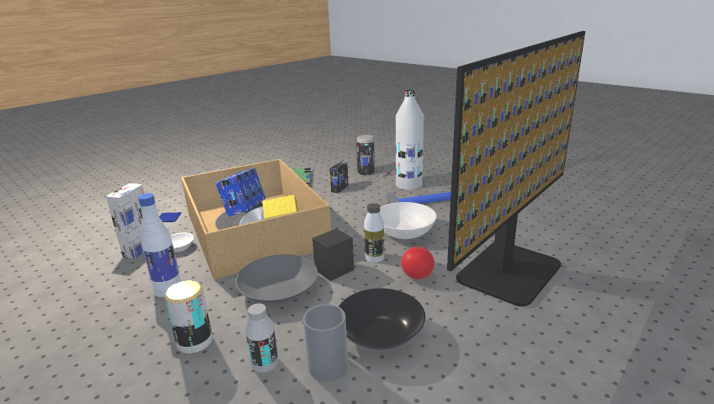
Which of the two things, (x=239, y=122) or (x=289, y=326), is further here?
(x=239, y=122)

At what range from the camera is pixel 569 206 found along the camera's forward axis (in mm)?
1386

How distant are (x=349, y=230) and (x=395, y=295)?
14.74 inches

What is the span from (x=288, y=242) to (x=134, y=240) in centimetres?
39.5

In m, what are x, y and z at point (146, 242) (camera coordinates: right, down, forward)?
(-0.440, 0.085, 0.991)

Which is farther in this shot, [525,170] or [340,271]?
[340,271]

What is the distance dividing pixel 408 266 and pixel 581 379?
0.394 m

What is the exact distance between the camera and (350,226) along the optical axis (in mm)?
1320

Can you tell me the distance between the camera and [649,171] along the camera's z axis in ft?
5.286

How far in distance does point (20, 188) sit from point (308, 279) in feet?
4.147

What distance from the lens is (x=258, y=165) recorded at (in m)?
1.468

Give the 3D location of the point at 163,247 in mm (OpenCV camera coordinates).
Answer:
(-409, 95, 1005)

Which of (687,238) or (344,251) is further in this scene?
(687,238)

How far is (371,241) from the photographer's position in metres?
1.125

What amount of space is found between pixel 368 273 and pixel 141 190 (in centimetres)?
61.4

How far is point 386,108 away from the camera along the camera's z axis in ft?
8.339

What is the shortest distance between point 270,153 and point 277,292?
3.237 feet

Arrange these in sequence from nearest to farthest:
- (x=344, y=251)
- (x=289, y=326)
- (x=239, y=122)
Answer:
(x=289, y=326) → (x=344, y=251) → (x=239, y=122)

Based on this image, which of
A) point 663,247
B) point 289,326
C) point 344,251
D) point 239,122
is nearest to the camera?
point 289,326

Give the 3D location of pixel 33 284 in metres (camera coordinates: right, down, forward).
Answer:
(-0.760, 0.193, 1.115)

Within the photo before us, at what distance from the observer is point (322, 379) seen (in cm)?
80.7

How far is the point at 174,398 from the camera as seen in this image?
78.6 cm

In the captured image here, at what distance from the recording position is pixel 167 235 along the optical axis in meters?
1.012
